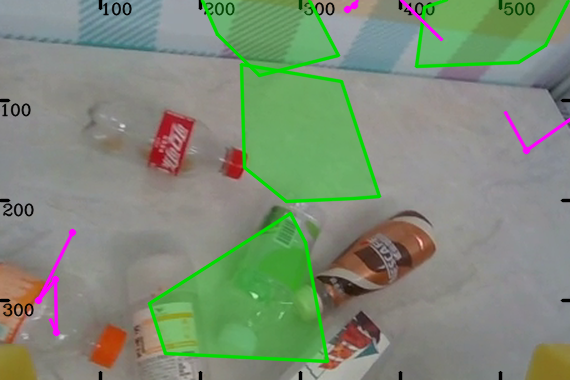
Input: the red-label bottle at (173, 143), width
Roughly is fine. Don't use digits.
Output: three centimetres
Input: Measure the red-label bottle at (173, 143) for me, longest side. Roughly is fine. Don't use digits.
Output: five centimetres
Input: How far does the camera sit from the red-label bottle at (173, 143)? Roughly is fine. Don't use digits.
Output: forty-seven centimetres
